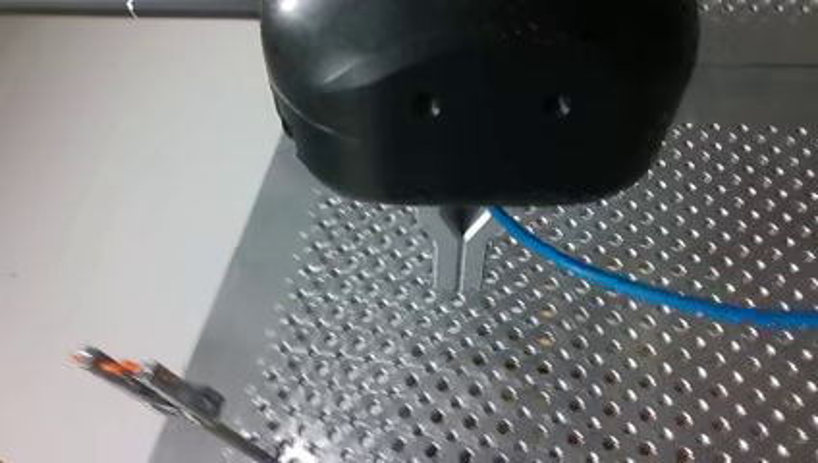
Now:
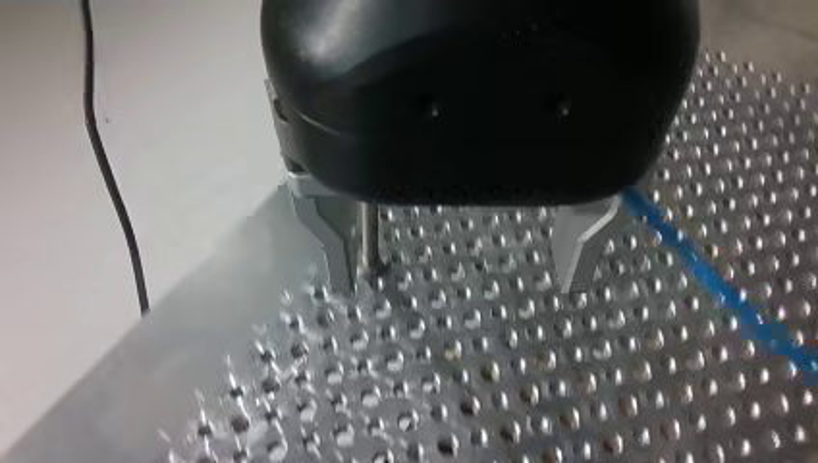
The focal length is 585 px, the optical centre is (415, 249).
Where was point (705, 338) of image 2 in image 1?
[545, 411]
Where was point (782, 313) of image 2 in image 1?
[600, 360]
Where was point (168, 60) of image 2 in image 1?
[31, 318]
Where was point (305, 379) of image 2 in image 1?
out of view
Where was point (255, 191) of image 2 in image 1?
[150, 427]
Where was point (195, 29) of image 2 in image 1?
[43, 273]
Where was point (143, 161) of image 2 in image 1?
[47, 436]
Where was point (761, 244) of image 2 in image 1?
[571, 297]
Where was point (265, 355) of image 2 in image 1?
out of view
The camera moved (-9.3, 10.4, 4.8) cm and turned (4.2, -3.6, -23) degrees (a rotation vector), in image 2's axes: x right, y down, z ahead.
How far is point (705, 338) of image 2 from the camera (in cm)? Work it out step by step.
Same point in image 1: (545, 411)
Lens distortion: small
With the camera's turn undone = (545, 411) rotated by (-4.2, 3.6, 23) degrees = (501, 507)
Disparity in x = 501 − 705 = -204 px
Pixels from centre = 501 − 415 = 86 px
Depth = (focal length × move right − pixels from centre × move ahead) ÷ disparity = (585 × (-9.3) − 86 × 4.8) ÷ (-204) = (-5440.5 − 412.8) ÷ (-204) = -5853.3 ÷ (-204) = 28.7 cm
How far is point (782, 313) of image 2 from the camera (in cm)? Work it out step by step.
Same point in image 1: (600, 360)
Lens distortion: small
With the camera's turn undone = (600, 360) rotated by (-4.2, 3.6, 23) degrees = (575, 481)
Disparity in x = 575 − 782 = -207 px
Pixels from centre = 575 − 415 = 160 px
Depth = (focal length × move right − pixels from centre × move ahead) ÷ disparity = (585 × (-9.3) − 160 × 4.8) ÷ (-207) = (-5440.5 − 768) ÷ (-207) = -6208.5 ÷ (-207) = 30.0 cm
